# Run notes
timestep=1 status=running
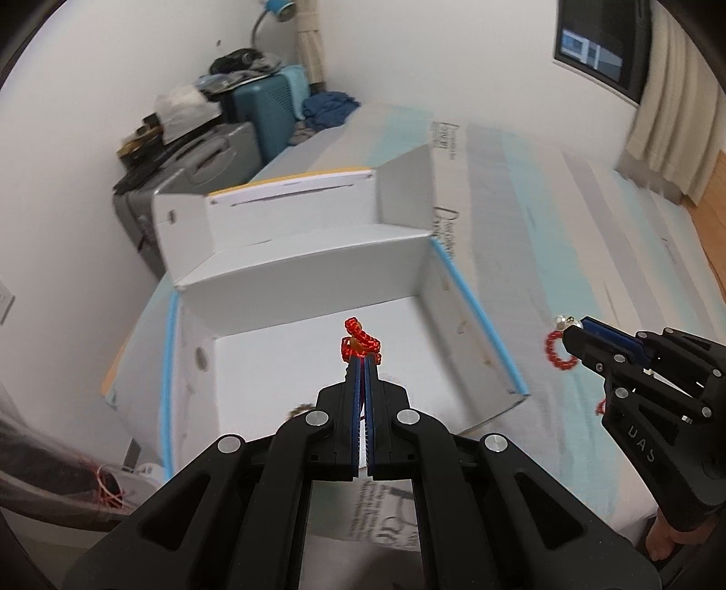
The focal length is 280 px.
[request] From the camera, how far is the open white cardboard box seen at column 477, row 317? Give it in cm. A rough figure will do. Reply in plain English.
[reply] Measured from the camera, the open white cardboard box seen at column 477, row 317 is 28 cm away.
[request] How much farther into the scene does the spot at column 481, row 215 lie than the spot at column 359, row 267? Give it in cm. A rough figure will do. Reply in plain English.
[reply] The spot at column 481, row 215 is more remote from the camera than the spot at column 359, row 267 by 23 cm.
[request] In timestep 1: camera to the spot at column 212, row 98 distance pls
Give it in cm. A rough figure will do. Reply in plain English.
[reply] The distance between the lens and the spot at column 212, row 98 is 62 cm.
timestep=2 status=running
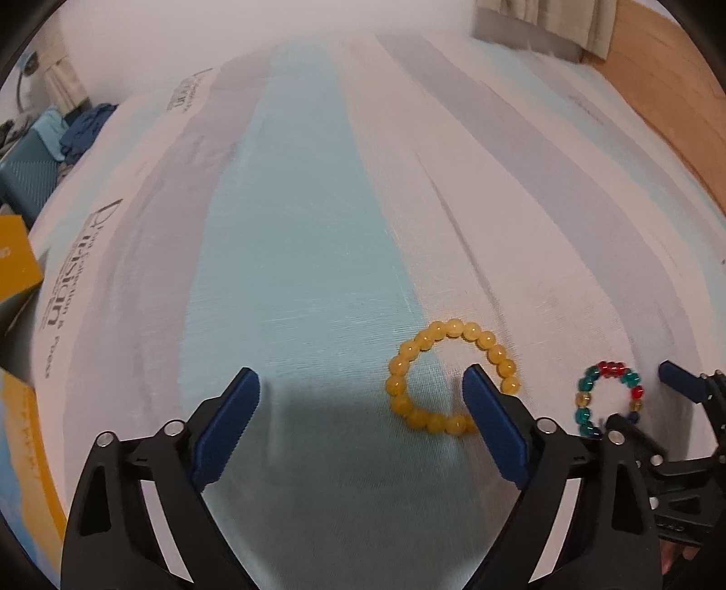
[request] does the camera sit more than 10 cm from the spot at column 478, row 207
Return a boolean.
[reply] true
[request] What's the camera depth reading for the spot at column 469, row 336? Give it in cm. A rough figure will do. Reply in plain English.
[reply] From where the picture was taken, the spot at column 469, row 336 is about 14 cm away.
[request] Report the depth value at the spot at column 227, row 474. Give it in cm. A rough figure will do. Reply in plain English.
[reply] Along the camera's viewing axis, the spot at column 227, row 474 is 11 cm out.
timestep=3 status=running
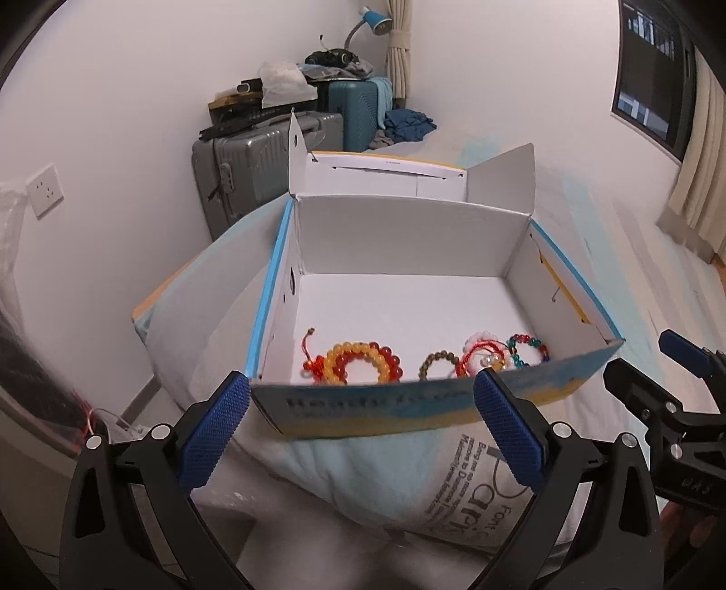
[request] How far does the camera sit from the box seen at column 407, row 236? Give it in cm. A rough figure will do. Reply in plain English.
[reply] In this image, the depth of the box seen at column 407, row 236 is roughly 36 cm.
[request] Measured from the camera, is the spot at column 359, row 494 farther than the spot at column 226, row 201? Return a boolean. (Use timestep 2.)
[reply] false
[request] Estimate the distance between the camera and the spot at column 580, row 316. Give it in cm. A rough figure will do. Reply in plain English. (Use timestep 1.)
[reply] Measured from the camera, the spot at column 580, row 316 is 40 cm away.
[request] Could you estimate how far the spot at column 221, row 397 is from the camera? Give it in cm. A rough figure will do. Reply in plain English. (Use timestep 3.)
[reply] The spot at column 221, row 397 has a depth from the camera of 9 cm.
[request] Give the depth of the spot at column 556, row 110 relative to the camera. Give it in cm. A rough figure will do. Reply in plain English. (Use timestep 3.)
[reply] The spot at column 556, row 110 sits 78 cm from the camera.
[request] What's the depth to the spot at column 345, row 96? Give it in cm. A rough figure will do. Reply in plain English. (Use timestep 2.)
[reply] The distance from the camera to the spot at column 345, row 96 comes out to 35 cm.
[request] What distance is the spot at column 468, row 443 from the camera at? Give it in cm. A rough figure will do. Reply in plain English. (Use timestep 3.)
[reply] Measured from the camera, the spot at column 468, row 443 is 24 cm away.
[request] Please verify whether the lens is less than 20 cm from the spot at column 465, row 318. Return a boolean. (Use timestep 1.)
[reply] false
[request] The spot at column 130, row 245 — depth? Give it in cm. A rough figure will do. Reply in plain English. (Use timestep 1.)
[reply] The photo places the spot at column 130, row 245 at a depth of 64 cm.
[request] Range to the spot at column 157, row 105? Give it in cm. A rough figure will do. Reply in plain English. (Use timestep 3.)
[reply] From the lens, the spot at column 157, row 105 is about 44 cm away.
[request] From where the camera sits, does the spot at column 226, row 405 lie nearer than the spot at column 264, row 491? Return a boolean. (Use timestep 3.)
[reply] true
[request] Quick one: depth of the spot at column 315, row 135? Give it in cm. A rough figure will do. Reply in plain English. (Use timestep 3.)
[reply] In camera coordinates, the spot at column 315, row 135 has a depth of 72 cm.
